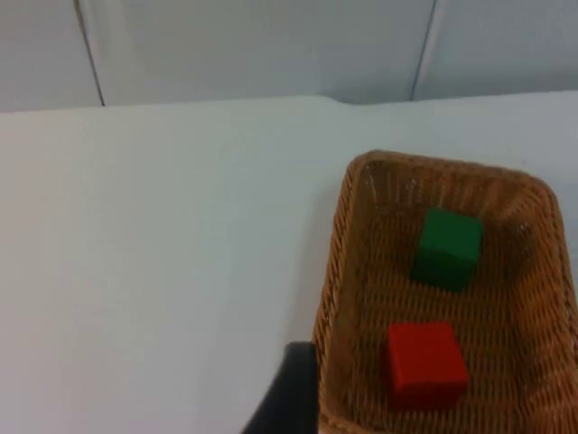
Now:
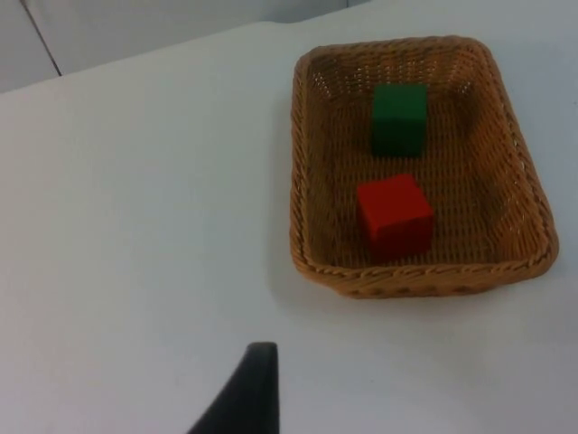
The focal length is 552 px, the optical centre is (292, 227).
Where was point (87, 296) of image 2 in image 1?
[77, 370]
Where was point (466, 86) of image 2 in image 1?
[523, 226]
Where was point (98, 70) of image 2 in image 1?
[147, 113]
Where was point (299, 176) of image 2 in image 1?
[329, 298]
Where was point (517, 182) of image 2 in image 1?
[562, 360]
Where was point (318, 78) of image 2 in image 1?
[368, 181]
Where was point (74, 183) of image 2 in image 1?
[94, 233]
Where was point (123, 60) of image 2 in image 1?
[174, 107]
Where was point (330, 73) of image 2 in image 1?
[382, 179]
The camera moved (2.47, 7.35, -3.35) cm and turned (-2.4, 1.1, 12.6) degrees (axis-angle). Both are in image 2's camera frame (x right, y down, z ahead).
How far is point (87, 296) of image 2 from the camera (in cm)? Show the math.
In image 1: (77, 370)
Lens distortion: small
With the camera's turn undone = (77, 370) rotated by (2.4, -1.1, -12.6) degrees = (101, 391)
Parallax in y = 391 − 296 = 95 px
Pixels from centre = 391 − 227 = 164 px
Depth = (focal length × move down − pixels from centre × move ahead) / parallax = (552 × 7.35 − 164 × (-3.35)) / 95 = (4057.2 − (-549.4)) / 95 = 4606.6 / 95 = 48.5 cm
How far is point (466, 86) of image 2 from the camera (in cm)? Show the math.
In image 1: (523, 226)
Lens distortion: small
With the camera's turn undone = (523, 226) rotated by (2.4, -1.1, -12.6) degrees = (503, 154)
Parallax in y = 154 − 86 = 68 px
Pixels from centre = 154 − 227 = -73 px
Depth = (focal length × move down − pixels from centre × move ahead) / parallax = (552 × 7.35 − (-73) × (-3.35)) / 68 = (4057.2 − 244.55) / 68 = 3812.65 / 68 = 56.1 cm
